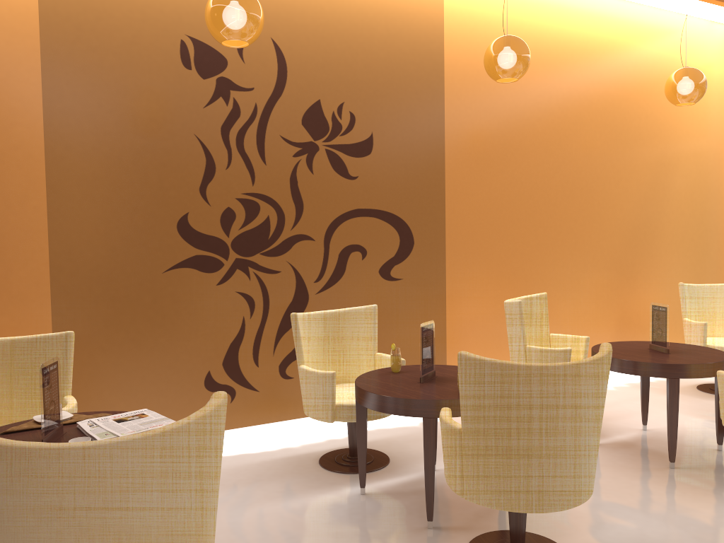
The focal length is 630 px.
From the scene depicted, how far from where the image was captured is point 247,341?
4.66 m

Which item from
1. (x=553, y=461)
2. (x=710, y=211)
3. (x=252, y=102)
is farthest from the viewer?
(x=710, y=211)

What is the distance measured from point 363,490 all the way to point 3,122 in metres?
3.13

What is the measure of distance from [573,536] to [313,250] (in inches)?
107

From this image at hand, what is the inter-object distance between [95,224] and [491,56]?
2782 millimetres

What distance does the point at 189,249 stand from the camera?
4.43m

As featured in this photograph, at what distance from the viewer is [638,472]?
3.94 metres

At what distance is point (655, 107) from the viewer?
6675 mm

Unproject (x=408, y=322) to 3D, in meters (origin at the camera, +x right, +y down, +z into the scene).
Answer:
(0.39, 0.43, 5.32)

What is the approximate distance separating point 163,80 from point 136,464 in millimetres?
3295

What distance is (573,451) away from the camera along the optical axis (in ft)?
8.49

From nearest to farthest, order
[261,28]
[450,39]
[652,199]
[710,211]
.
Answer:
[261,28] → [450,39] → [652,199] → [710,211]

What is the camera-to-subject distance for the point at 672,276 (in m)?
6.92

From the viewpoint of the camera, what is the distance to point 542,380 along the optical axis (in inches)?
98.7

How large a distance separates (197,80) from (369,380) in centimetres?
243

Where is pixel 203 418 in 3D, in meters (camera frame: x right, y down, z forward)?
(-0.46, 0.43, 1.83)

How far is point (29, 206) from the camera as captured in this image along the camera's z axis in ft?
13.0

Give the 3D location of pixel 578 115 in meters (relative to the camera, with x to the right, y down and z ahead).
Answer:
(2.13, -1.53, 6.15)

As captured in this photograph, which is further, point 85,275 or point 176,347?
point 176,347

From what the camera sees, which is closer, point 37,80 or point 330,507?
point 330,507

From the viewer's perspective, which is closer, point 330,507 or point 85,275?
point 330,507

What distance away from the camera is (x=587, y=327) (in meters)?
6.33

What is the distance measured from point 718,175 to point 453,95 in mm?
3793
